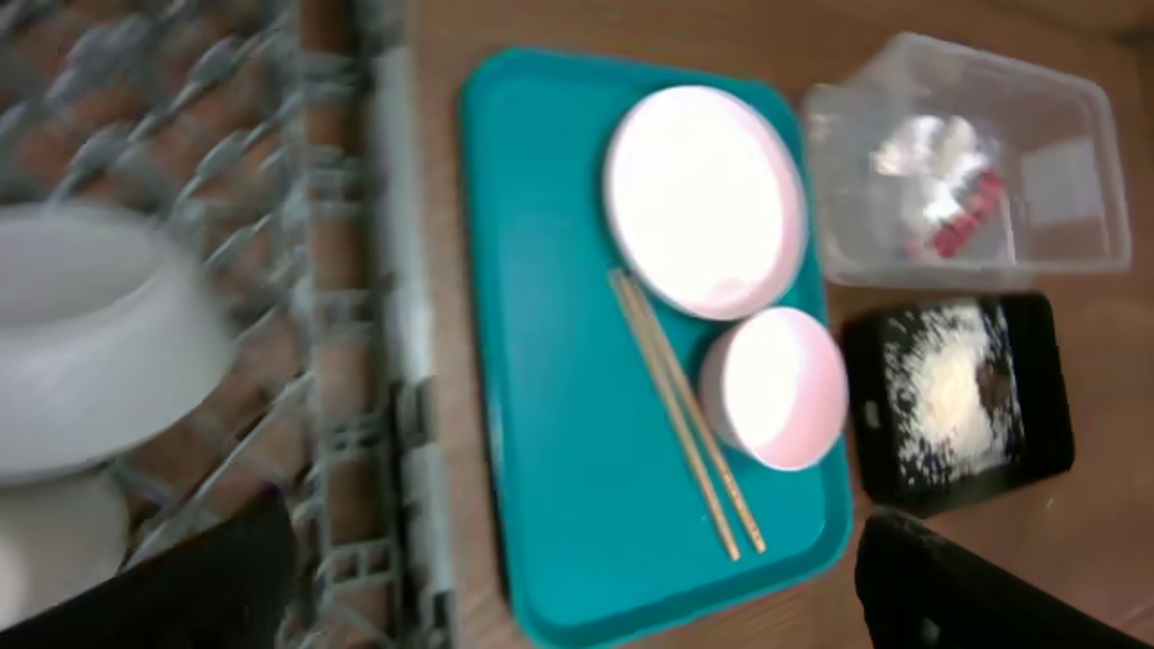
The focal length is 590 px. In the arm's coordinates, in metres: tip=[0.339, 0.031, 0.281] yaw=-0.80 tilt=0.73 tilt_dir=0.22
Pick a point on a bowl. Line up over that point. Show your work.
Bowl: at (91, 343)
Where the gripper would land: (396, 453)
Gap right in the picture ≈ -0.110 m
Gap up in the picture ≈ 0.042 m
Picture right, in the arm's axes = (cos(yaw), sin(yaw)) = (cos(-0.80), sin(-0.80)) = (0.697, -0.717)
Picture up, in the arm's axes = (-sin(yaw), cos(yaw)) = (0.717, 0.697)
Move = gap right × picture right + gap up × picture up = -0.110 × (0.697, -0.717) + 0.042 × (0.717, 0.697) = (-0.047, 0.108) m
New position = tip + move = (0.339, 0.031) + (-0.047, 0.108) = (0.292, 0.139) m
Length of the move = √((-0.047)² + 0.108²) = 0.118 m
Lined up before moving (within 0.02 m)? 0.118 ≥ 0.02, so no
